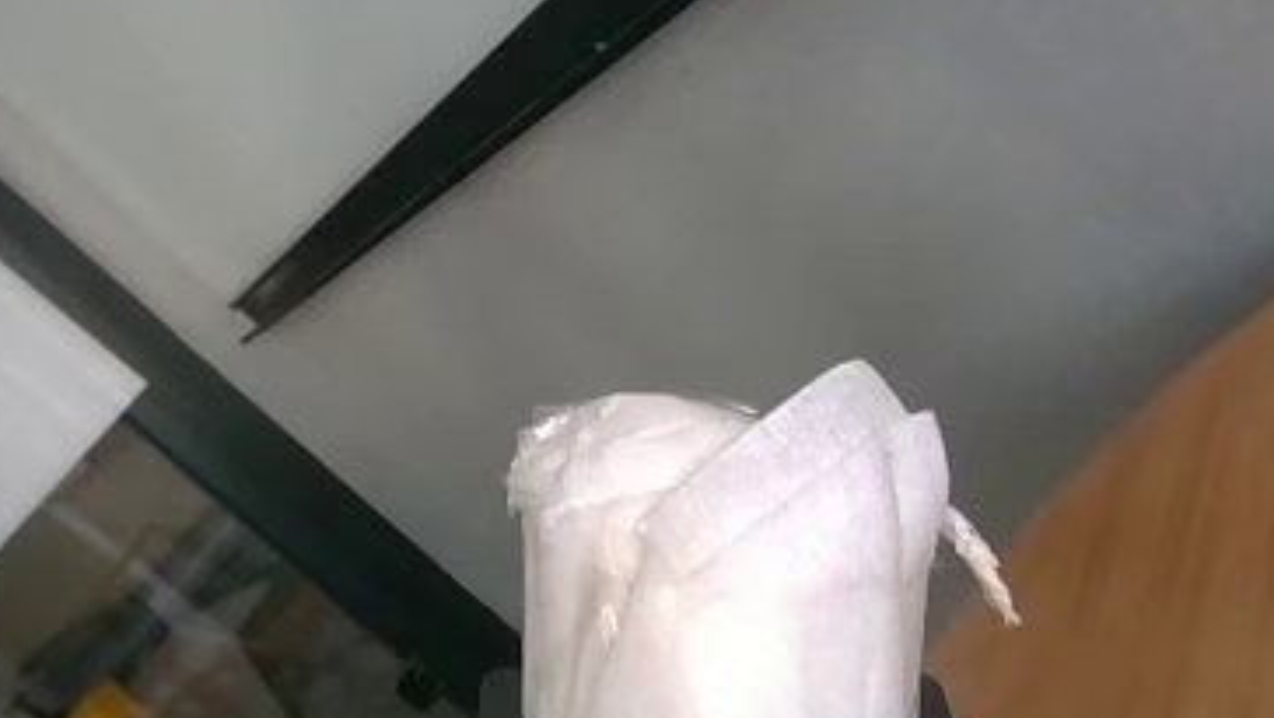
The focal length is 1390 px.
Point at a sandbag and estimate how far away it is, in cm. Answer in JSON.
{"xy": [726, 667], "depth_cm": 14.0}
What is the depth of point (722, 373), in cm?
115.5
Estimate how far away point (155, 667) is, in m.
3.276
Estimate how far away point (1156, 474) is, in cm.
55.8
